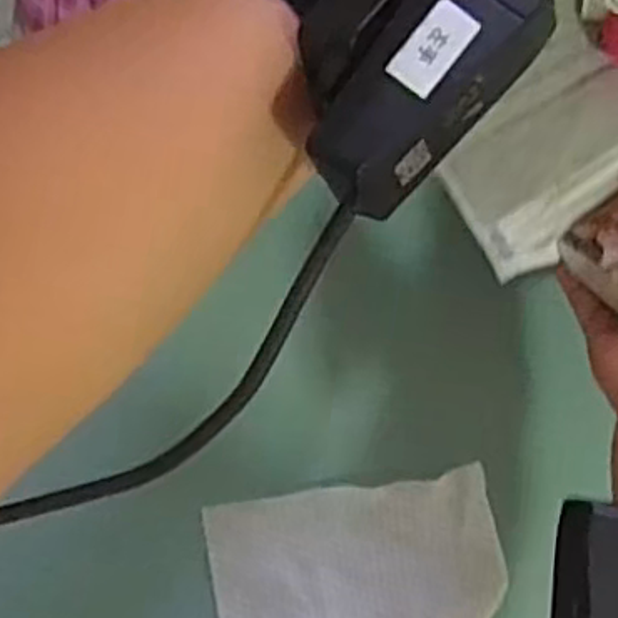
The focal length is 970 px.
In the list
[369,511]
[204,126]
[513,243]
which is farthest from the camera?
[369,511]

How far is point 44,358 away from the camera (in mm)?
227

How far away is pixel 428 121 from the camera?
240 millimetres

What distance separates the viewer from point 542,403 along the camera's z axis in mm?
481

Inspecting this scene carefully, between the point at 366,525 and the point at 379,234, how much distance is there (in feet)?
0.477

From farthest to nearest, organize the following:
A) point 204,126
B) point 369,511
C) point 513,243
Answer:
point 369,511
point 513,243
point 204,126

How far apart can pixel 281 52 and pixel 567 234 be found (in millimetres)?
195

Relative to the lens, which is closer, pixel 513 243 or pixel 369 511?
pixel 513 243

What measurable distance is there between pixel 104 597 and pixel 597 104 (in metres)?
0.322

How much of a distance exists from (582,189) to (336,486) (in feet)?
0.603

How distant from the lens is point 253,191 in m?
0.260

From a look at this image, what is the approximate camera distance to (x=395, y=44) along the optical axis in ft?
0.782

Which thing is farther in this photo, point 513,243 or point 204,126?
point 513,243

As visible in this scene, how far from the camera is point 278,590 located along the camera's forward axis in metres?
0.464

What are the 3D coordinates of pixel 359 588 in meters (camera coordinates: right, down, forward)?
(0.025, 0.136, 0.464)

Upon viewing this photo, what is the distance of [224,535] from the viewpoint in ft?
1.540

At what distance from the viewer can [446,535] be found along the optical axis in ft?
1.535

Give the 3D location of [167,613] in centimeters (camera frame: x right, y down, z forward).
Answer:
(-6.7, 14.8, 46.7)

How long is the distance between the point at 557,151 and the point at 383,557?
208 mm

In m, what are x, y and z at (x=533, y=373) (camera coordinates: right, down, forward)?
(0.114, 0.033, 0.484)

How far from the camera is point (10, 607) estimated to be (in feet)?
1.515

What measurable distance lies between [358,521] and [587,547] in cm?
17.9
